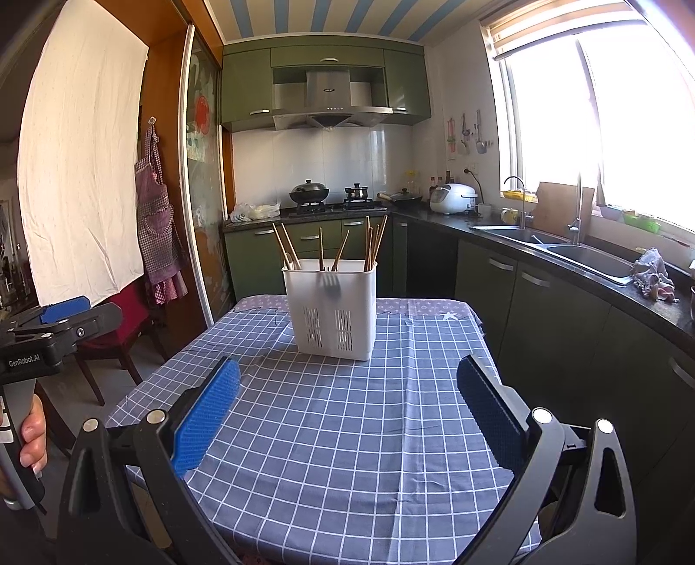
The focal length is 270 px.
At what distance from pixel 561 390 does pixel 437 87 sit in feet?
7.507

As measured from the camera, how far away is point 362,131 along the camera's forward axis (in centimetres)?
216.8

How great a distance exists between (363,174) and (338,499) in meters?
2.445

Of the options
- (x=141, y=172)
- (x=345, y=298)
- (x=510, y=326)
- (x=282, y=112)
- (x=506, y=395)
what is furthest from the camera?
(x=282, y=112)

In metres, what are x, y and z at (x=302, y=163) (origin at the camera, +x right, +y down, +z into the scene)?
(-0.375, -1.093, 2.174)

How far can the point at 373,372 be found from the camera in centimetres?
40.0

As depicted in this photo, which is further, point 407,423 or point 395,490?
point 407,423

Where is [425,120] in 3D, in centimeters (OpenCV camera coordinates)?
(71.6, -148.1, 197.2)

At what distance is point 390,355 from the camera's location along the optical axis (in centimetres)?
43.7

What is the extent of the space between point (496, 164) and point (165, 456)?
6.223ft

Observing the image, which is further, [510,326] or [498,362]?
[498,362]

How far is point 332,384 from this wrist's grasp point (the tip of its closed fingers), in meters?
0.274

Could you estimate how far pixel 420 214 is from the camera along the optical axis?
5.389 feet

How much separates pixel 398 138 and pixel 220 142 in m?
1.611

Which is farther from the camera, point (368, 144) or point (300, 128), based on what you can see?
point (368, 144)

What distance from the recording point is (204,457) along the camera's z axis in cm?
24.3

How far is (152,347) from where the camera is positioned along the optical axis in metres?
1.652

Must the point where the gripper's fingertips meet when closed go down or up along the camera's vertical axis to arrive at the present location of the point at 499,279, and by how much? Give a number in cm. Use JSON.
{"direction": "up", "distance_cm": 6.4}

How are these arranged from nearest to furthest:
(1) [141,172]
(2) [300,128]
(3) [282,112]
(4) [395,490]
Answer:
(4) [395,490]
(1) [141,172]
(3) [282,112]
(2) [300,128]

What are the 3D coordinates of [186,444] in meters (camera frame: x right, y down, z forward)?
(-0.051, 0.051, 0.063)

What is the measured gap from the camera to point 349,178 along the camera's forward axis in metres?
2.294

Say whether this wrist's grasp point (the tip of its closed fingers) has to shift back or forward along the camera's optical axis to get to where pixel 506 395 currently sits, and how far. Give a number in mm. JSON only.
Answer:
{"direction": "back", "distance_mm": 55}

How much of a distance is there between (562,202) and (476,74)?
1130mm

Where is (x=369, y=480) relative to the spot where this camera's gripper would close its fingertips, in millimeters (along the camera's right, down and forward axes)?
(24, 165, 96)

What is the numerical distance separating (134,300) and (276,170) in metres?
1.595

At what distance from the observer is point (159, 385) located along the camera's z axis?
35.9 cm

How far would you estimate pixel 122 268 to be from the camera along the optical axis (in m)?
0.915
